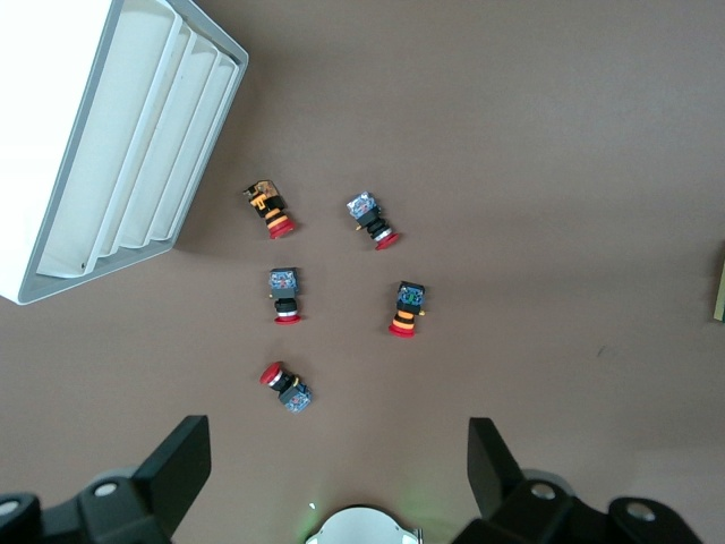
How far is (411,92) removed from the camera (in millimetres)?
576

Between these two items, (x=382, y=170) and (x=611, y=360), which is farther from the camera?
(x=611, y=360)

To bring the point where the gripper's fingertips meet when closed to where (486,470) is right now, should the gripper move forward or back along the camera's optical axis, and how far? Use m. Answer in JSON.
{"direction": "back", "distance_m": 0.039}

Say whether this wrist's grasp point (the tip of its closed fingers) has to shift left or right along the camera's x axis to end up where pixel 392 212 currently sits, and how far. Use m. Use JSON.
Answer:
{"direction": "right", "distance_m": 0.047}

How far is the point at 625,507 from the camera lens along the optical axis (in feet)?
0.32

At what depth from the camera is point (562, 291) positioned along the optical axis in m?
0.64

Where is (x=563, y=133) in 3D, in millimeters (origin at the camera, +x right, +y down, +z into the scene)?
(265, -193, 585)

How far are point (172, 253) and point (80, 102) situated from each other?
13.30 inches

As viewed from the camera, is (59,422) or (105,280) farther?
(59,422)

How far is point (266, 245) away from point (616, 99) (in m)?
0.51

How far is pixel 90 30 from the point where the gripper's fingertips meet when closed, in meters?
0.33

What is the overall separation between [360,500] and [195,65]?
672mm

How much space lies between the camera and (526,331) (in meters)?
0.65

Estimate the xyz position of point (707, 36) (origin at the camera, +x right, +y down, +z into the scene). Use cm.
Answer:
(43.4, -30.5, 55.6)

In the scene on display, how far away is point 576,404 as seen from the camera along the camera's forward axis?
0.68m

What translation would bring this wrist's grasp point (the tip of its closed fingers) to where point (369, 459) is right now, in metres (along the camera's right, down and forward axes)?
(0.016, 0.232, 0.542)

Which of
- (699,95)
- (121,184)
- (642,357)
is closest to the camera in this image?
(121,184)

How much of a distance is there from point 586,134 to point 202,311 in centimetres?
59.5

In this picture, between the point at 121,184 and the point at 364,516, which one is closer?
the point at 121,184

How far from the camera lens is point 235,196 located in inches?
24.05

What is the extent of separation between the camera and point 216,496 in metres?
0.73

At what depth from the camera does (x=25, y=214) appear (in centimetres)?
33.5

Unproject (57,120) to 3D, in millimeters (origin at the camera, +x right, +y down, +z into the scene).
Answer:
(-226, -114, 318)

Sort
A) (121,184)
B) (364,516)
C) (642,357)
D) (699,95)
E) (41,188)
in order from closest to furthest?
(41,188), (121,184), (699,95), (642,357), (364,516)

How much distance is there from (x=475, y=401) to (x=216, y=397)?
1.320 feet

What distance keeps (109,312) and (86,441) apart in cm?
23.1

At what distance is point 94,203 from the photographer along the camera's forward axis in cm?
38.8
